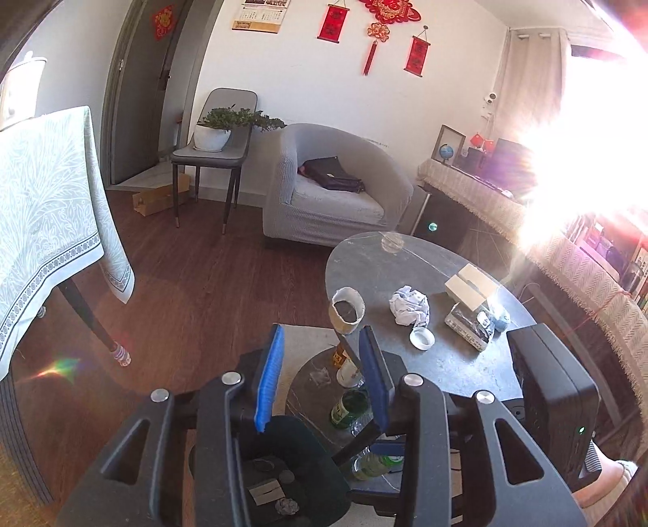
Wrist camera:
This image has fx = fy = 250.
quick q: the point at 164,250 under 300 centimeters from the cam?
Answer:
yes
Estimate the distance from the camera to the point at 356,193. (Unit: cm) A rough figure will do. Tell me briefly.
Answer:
It's about 134 centimeters away.
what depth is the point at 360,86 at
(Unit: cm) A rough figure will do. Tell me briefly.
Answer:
I'd say 132 centimeters.
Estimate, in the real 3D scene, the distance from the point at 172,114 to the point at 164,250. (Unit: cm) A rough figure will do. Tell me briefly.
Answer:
Approximately 198 centimeters.
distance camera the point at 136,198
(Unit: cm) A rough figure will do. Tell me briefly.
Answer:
I'd say 129 centimeters.
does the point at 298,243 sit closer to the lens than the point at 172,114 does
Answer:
yes
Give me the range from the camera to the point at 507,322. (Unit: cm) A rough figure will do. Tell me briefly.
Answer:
Depth: 32 centimeters.
